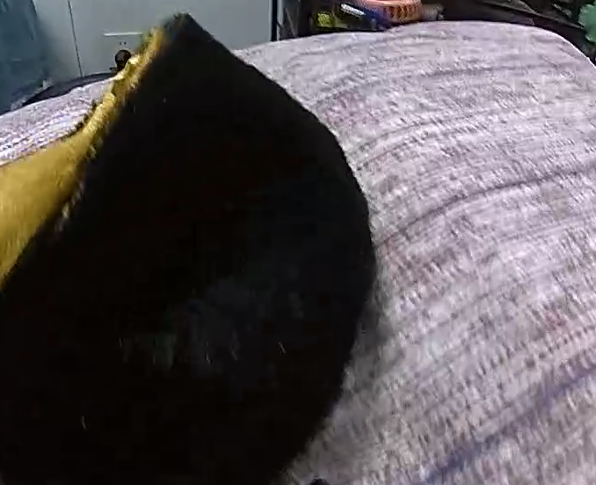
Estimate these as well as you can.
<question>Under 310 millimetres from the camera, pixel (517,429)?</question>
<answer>yes</answer>
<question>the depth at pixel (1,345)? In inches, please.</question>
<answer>approximately 4.1 inches</answer>
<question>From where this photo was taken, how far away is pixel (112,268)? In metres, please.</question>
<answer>approximately 0.113 metres</answer>
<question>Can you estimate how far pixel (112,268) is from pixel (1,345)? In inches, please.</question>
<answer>approximately 1.2 inches</answer>
